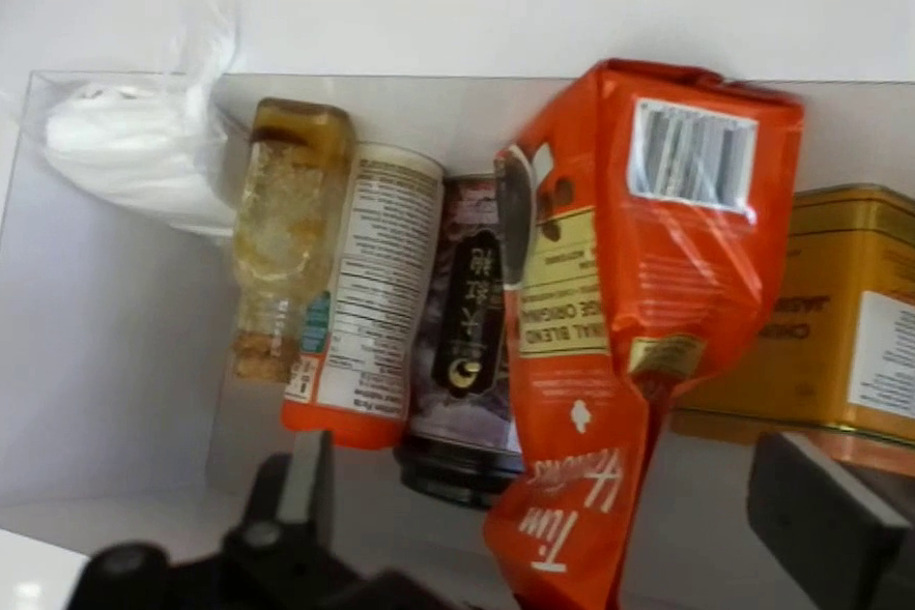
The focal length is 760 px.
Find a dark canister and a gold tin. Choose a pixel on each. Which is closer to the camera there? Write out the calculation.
Dark canister: at (460, 310), depth ≈ 37.4 cm
Gold tin: at (825, 270), depth ≈ 30.8 cm
Depths: 30.8 < 37.4
Answer: gold tin
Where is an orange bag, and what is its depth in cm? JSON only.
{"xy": [695, 270], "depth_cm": 23.6}
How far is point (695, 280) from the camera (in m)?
0.236
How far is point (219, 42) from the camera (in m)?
0.304
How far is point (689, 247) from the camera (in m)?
0.235
